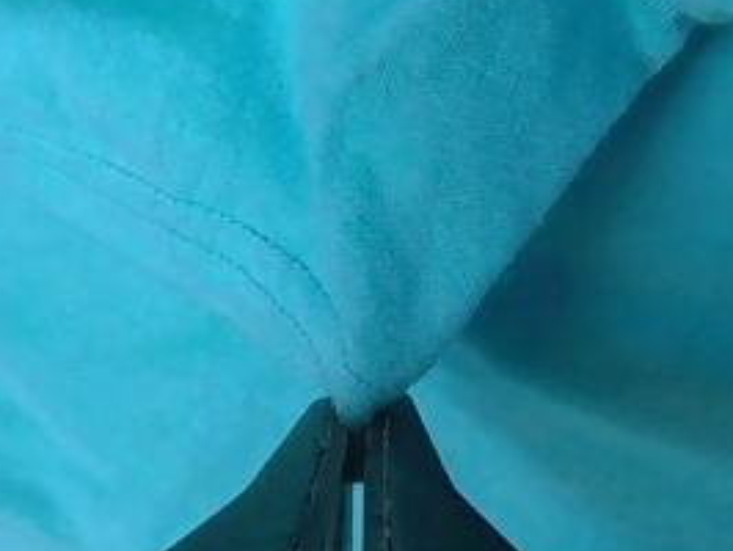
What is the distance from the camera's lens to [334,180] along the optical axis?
0.427ft

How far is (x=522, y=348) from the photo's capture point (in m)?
0.146

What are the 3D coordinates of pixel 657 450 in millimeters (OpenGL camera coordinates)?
(39, -24, -145)

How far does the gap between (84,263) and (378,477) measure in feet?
0.352

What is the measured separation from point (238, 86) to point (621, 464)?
7.3 cm

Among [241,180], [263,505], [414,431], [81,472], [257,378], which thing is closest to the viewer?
[263,505]

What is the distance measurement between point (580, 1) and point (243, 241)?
0.063 meters

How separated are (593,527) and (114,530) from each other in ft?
0.370

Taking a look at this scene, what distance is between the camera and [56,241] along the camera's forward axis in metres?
0.204

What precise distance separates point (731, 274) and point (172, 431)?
0.380 feet

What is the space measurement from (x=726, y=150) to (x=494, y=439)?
0.060m

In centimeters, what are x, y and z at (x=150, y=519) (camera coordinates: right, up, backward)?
(-4.4, -5.0, -22.2)

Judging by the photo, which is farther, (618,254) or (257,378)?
(257,378)

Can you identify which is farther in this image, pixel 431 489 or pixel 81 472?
pixel 81 472

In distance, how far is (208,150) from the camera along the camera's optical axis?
0.149 metres

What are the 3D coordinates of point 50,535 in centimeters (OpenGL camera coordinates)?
(-7.1, -5.9, -24.6)

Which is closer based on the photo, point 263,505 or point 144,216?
point 263,505

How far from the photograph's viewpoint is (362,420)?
132 mm

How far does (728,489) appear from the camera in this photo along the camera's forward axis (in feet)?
0.470

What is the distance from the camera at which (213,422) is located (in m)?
0.196

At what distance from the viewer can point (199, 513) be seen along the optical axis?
0.692ft

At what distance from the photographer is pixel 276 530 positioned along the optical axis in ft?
0.314

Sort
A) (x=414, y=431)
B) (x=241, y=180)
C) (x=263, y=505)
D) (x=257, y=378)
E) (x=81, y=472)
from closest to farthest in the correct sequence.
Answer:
(x=263, y=505) < (x=414, y=431) < (x=241, y=180) < (x=257, y=378) < (x=81, y=472)
